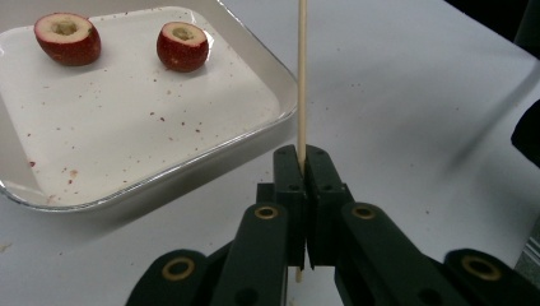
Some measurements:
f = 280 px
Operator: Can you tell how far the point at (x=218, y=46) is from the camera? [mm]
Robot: 200
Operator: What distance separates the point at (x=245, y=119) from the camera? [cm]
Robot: 16.7
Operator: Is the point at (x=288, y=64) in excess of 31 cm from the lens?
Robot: No
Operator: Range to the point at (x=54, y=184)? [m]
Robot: 0.121
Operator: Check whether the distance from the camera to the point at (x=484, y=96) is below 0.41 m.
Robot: Yes
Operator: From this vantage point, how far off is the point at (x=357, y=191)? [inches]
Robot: 6.3
